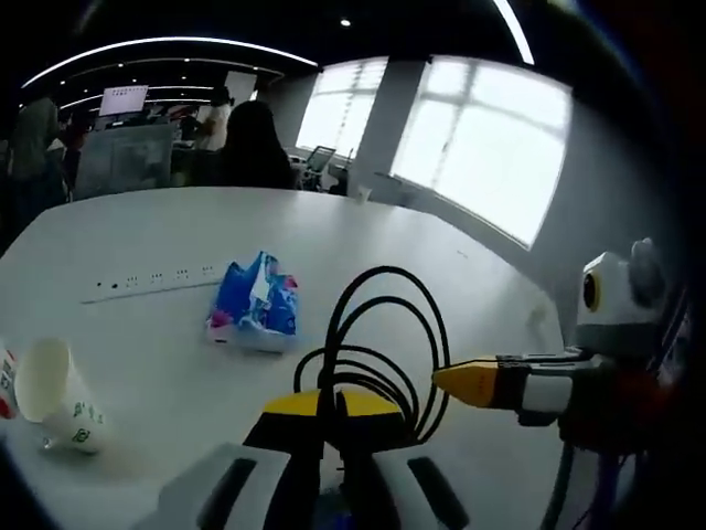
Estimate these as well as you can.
Input: Estimate how far from the lens the white tabletop located at (166, 342) is.
(1) 0.4 m
(2) 0.2 m
(3) 1.8 m
(4) 0.9 m
Output: 2
Input: Depth estimate for point (221, 395), please.
(1) 0.8 m
(2) 0.4 m
(3) 0.2 m
Output: 3
Input: What's the distance from my viewpoint to point (403, 84)?
(1) 2.2 m
(2) 1.4 m
(3) 0.9 m
(4) 0.6 m
Output: 1
Input: How far is point (332, 81) from where the picture was taken?
(1) 6.0 m
(2) 3.2 m
Output: 2
Input: Let me know the depth of point (372, 131).
(1) 2.8 m
(2) 2.0 m
Output: 1
Input: Distance of point (252, 260) from the lens?
(1) 1.0 m
(2) 0.4 m
(3) 0.6 m
(4) 0.2 m
Output: 2
Input: In this photo, does point (385, 159) lie less than 5 m from the point the shot was taken from?
(1) Yes
(2) No
Output: 1
